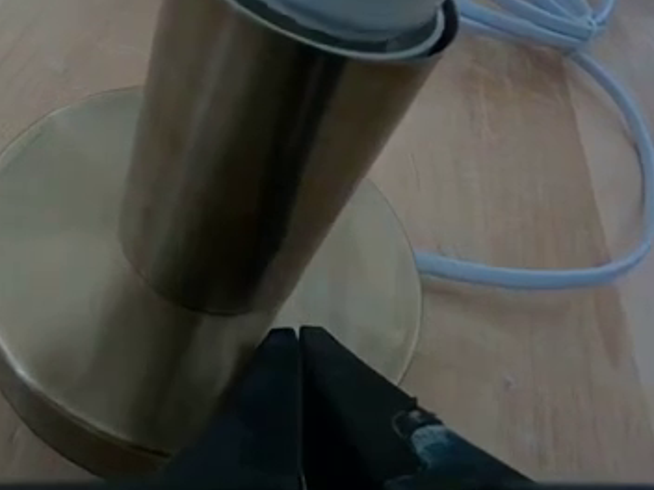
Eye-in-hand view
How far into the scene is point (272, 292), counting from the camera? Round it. 4 in or so.
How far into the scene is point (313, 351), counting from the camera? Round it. 4 in or so.
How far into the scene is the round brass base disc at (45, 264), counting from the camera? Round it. 4 in or so.
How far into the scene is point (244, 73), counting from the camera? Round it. 3 in or so.
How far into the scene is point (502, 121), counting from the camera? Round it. 9 in or so.
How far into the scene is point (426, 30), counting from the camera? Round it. 3 in or so.
